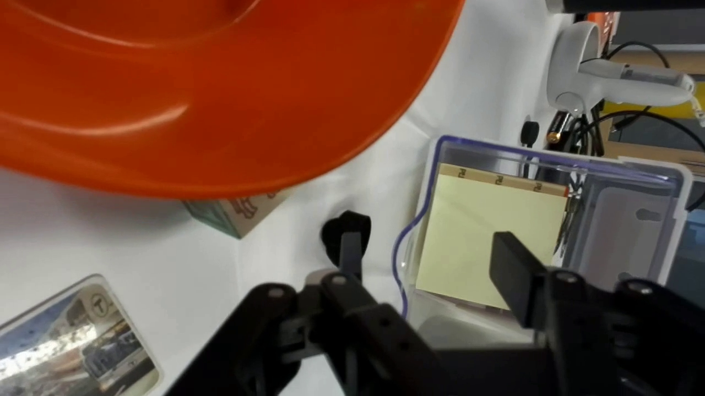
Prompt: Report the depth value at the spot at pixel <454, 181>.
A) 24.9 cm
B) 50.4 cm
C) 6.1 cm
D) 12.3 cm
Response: A)

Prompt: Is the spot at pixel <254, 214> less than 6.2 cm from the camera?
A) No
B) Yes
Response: A)

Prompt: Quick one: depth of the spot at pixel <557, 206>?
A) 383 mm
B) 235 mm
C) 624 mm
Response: B)

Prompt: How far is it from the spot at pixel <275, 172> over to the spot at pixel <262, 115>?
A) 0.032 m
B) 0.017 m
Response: A)

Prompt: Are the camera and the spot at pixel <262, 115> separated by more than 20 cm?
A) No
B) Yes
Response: A)

